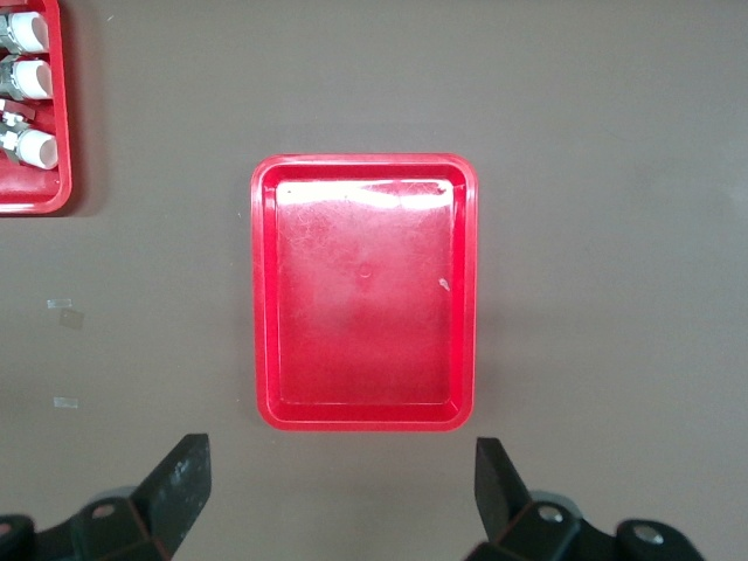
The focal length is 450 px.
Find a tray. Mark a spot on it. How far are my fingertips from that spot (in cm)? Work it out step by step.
Where the fingertips would meet: pixel (347, 447), depth: about 16.4 cm
Tray: pixel (365, 244), depth: about 56.3 cm
Forward = object depth - fingertip depth = 56.3 - 16.4 = 39.9 cm
Right of the fingertips: about -0.4 cm
Down from the fingertips: about -10.6 cm
Total distance = sqrt(forward^2 + right^2 + down^2) = sqrt(39.9^2 + (-0.4)^2 + (-10.6)^2) = 41.3 cm
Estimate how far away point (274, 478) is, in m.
0.595
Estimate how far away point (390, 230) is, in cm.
56.1
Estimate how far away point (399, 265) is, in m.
0.565
